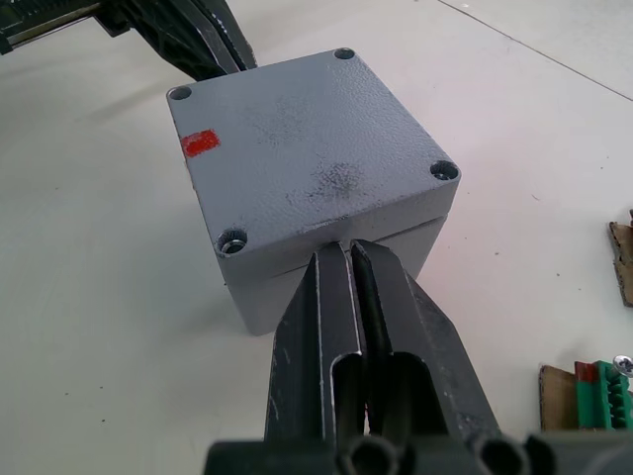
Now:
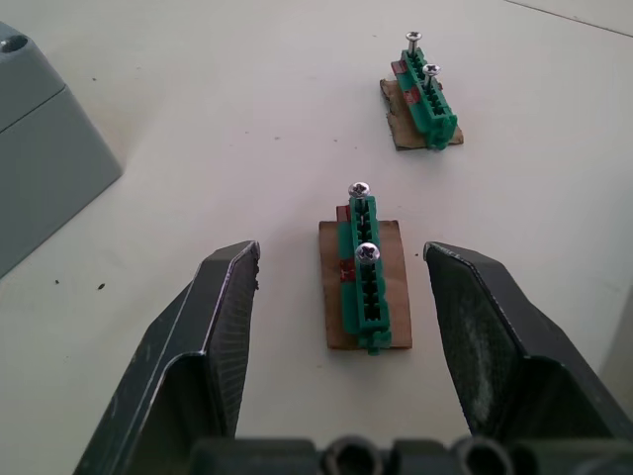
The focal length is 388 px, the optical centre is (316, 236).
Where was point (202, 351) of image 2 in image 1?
on the gripper
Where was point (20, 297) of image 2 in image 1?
[254, 344]
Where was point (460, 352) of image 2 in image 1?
on the gripper
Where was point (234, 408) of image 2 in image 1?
on the gripper
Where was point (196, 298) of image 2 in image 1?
on the gripper
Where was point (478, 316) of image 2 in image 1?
on the gripper
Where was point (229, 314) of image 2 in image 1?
on the gripper
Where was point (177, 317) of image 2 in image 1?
on the gripper
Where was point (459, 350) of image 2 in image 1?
on the gripper
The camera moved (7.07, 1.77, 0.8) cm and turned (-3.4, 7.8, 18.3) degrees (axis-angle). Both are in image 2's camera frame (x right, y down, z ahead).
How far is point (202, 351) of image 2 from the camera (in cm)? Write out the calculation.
Same point in image 1: it moves with the camera, so can't triangulate
Estimated depth ≈ 6.1 cm
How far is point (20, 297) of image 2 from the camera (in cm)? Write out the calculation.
Same point in image 1: (254, 344)
Lens distortion: small
Corrected for the turn = (254, 344) rotated by (3.4, -7.8, -18.3) degrees = (235, 345)
Parallax in x = 235 - 20 = 215 px
Pixels from centre = 235 - 316 = -81 px
Depth = (focal length * move right - pixels from centre * move ahead) / parallax = (388 * 7.07 - (-81) * 0.8) / 215 = (2743.16 - (-64.8)) / 215 = 2807.96 / 215 = 13.1 cm
